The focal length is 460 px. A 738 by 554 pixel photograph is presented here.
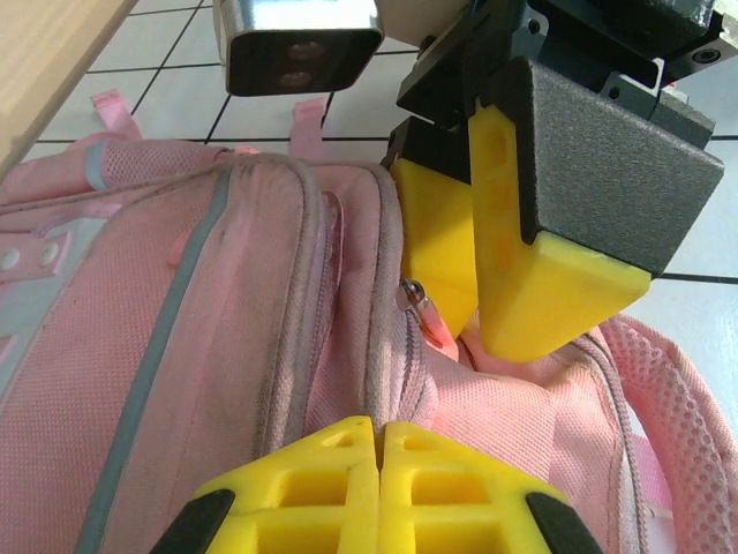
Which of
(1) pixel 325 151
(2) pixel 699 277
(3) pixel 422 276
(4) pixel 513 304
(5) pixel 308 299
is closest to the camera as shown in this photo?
(4) pixel 513 304

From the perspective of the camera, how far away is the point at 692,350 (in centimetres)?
22.1

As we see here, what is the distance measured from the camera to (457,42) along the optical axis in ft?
0.42

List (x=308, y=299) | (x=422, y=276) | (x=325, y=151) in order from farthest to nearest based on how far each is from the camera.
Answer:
(x=325, y=151) > (x=422, y=276) > (x=308, y=299)

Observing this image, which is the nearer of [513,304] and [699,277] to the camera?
[513,304]

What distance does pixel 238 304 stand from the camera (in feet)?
0.48

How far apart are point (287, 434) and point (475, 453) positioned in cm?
5.1

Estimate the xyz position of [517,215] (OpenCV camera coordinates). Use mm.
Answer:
(33, -14, 101)

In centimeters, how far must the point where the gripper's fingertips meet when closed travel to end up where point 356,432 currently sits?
1.2

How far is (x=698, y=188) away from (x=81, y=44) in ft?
2.06

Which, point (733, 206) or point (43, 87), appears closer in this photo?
point (733, 206)

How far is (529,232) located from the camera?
0.315 ft

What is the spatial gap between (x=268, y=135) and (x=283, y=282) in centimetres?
26.6

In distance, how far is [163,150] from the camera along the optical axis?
272 mm

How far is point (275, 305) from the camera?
13.5 cm

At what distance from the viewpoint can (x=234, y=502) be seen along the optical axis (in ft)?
0.20

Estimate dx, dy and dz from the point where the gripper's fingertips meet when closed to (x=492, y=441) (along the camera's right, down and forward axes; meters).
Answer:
(0.032, 0.008, 0.026)

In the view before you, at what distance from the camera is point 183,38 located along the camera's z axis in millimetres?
477

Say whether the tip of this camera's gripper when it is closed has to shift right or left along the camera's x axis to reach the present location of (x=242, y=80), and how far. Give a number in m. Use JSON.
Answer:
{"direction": "left", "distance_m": 0.037}

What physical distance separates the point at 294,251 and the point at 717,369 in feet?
0.69

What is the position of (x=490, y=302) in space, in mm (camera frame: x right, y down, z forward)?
(31, 6, 113)

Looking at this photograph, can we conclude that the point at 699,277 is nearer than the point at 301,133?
Yes

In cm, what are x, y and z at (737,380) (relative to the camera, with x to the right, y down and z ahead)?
(17.3, 4.7, 21.0)

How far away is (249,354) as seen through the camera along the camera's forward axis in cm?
13.2

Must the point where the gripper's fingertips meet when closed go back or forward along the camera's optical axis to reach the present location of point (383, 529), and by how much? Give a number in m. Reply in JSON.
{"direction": "back", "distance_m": 0.037}

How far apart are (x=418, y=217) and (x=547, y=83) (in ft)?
0.22

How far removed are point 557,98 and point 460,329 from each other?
0.09 metres
